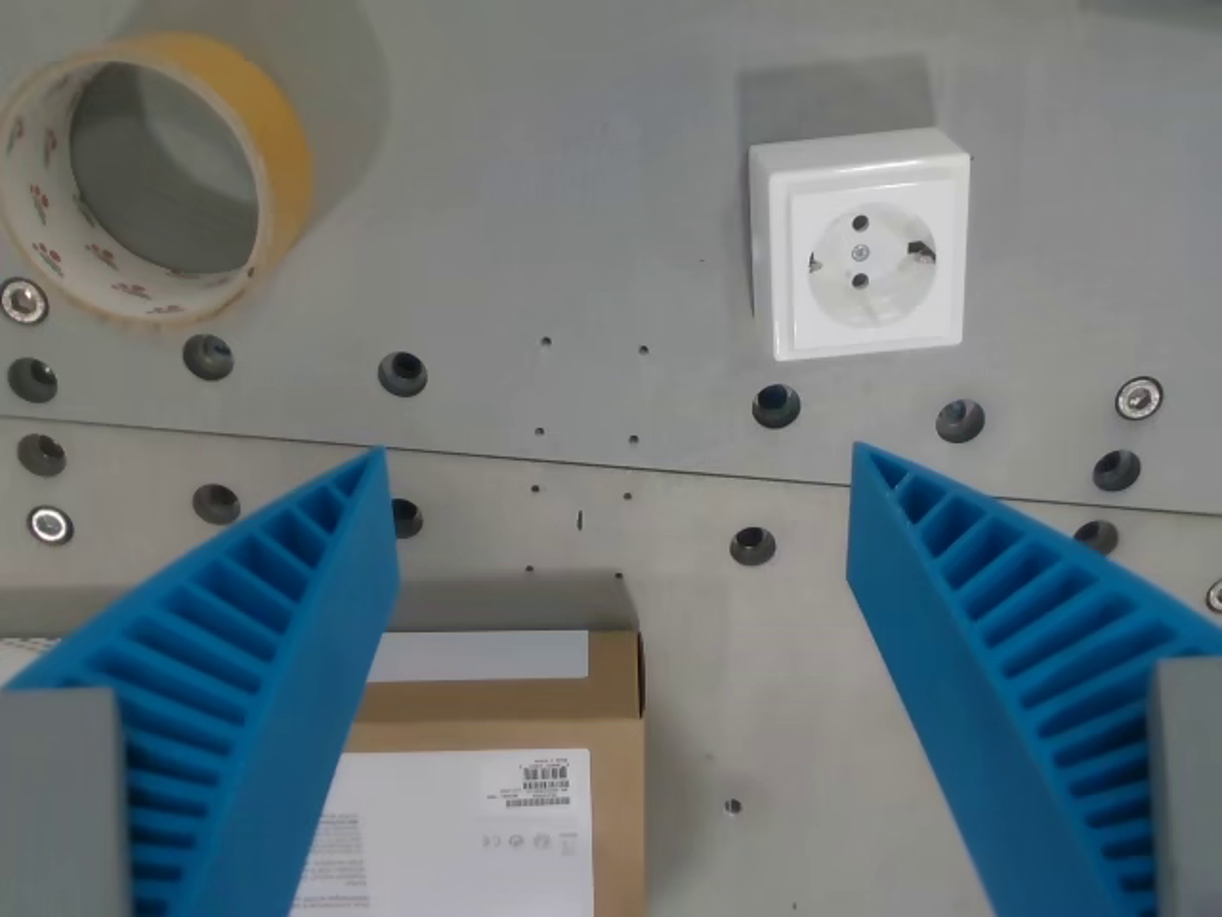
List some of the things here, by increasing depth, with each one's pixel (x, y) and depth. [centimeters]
yellow tape roll: [42, 213], 37.0 cm
white power socket: [860, 241], 37.6 cm
cardboard box: [583, 694], 43.6 cm

